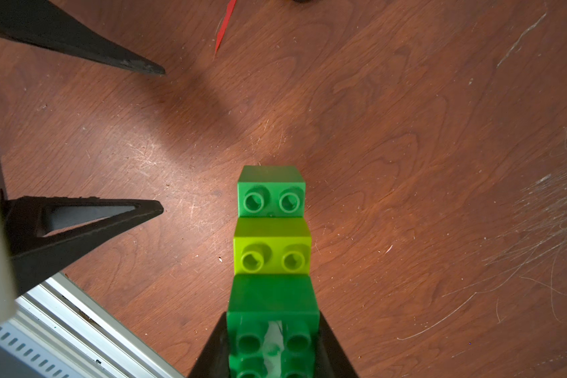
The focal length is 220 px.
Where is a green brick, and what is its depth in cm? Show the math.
Location: (271, 187)
Edges: (237, 191), (305, 191)
Size in pixels = 305 - 237 = 68 px
Actual size ~ 3.1 cm
Depth = focal length * actual size / size in pixels = 220 * 3.1 / 68 = 10.0 cm
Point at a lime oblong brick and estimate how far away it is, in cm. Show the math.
Location: (271, 242)
Edges: (233, 245), (310, 246)
Size in pixels = sqrt((310 - 233)**2 + (246 - 245)**2) = 77 px
Actual size ~ 3.1 cm
Depth = focal length * actual size / size in pixels = 220 * 3.1 / 77 = 8.9 cm
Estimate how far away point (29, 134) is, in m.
0.21
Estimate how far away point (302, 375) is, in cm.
8.0
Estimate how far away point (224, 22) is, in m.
0.19
